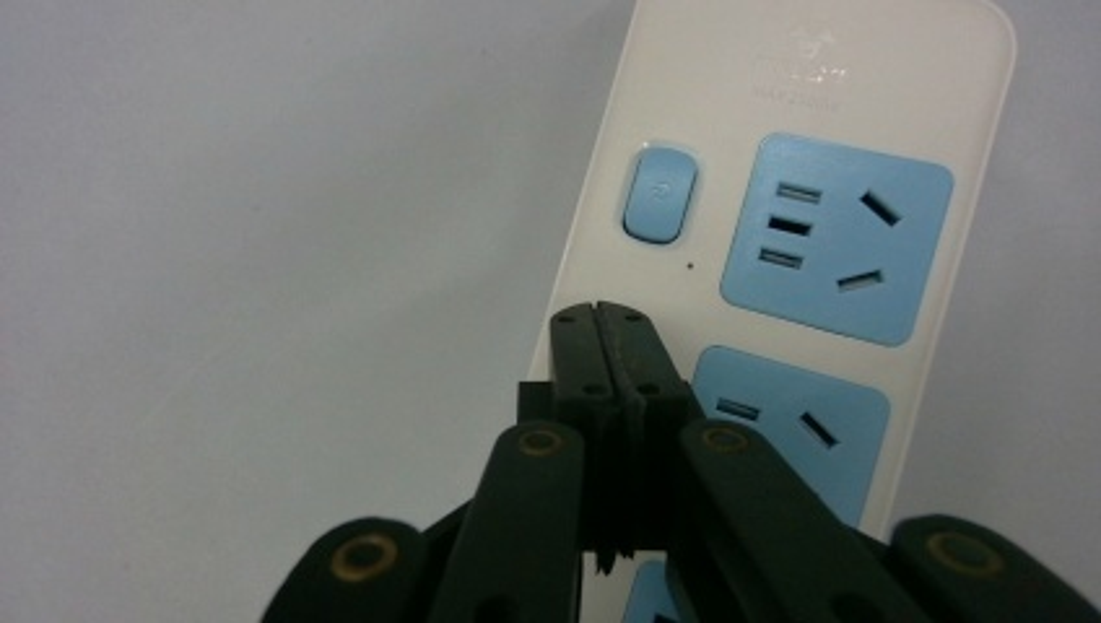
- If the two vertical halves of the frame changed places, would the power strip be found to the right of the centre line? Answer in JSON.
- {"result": "no"}
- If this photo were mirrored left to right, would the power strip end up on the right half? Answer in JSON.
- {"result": "no"}
